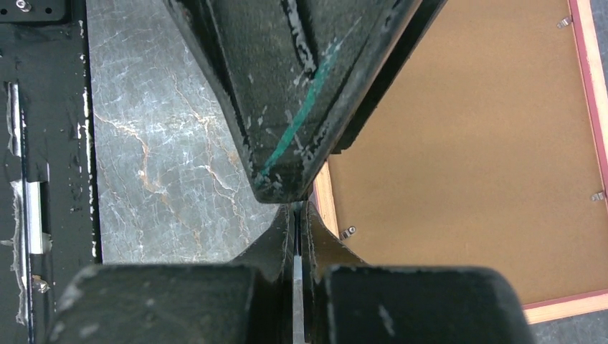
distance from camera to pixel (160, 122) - 12.4 inches.
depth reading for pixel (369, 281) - 1.3 inches.
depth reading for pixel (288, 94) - 2.6 inches.
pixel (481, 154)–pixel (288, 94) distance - 13.1 inches.
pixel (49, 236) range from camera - 11.7 inches.
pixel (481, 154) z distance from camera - 13.2 inches.
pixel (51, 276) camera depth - 11.6 inches.
